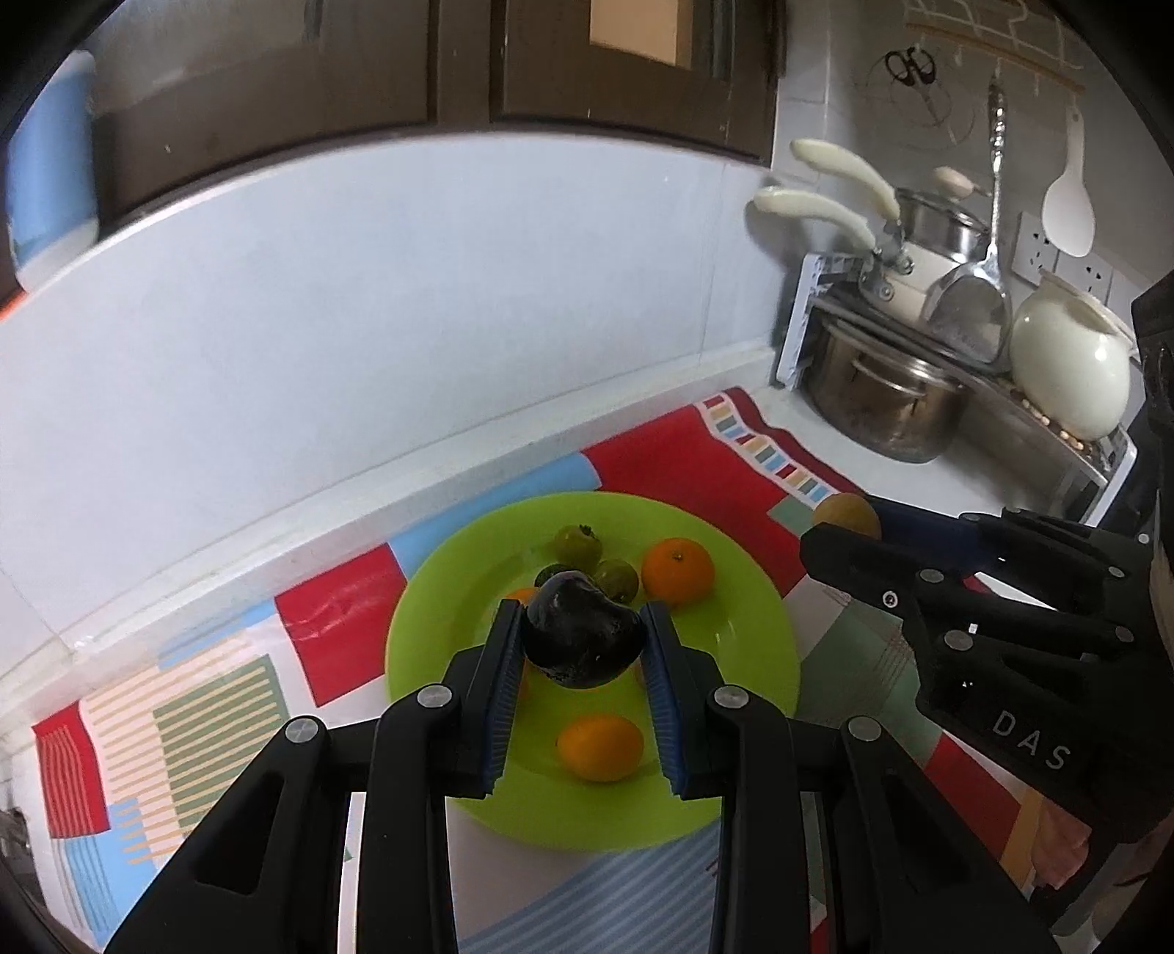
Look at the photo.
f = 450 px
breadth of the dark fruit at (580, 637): 2.8 centimeters
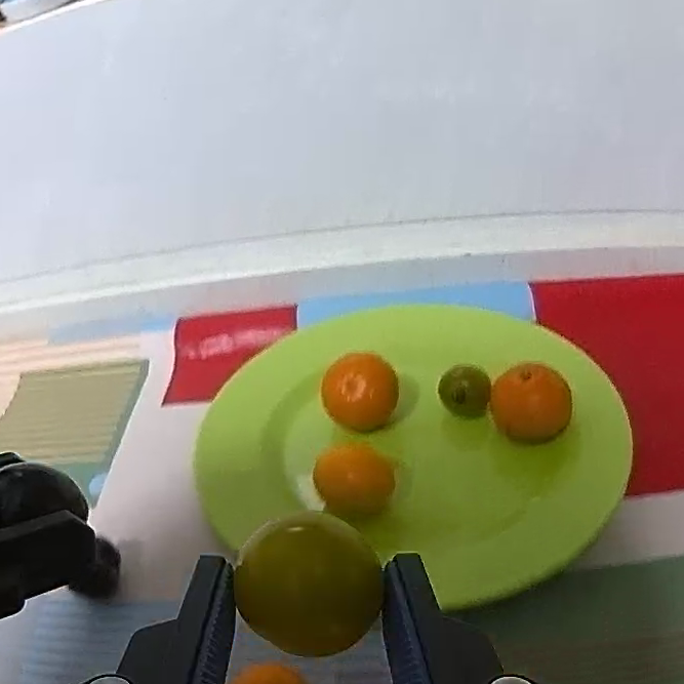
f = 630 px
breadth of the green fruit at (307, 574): 2.7 centimeters
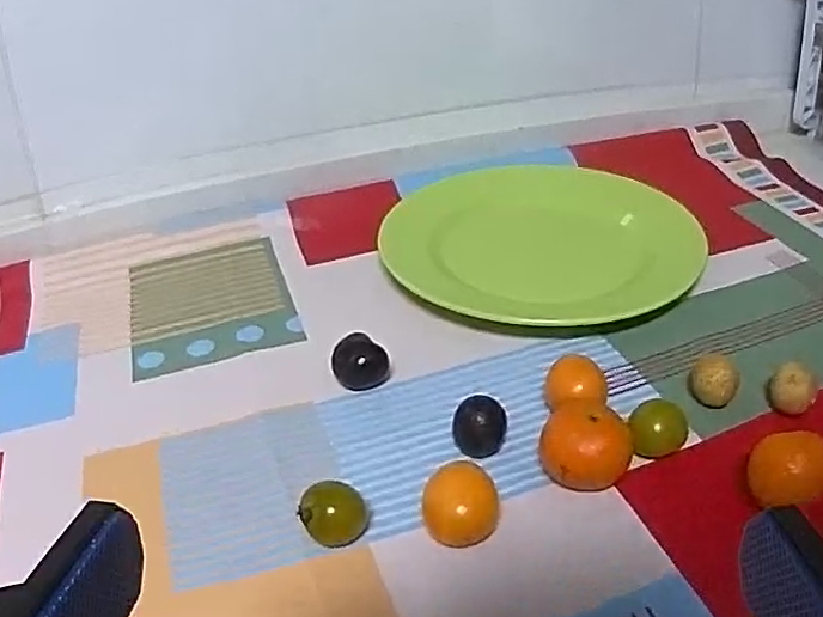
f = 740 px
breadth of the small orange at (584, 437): 4.1 centimeters
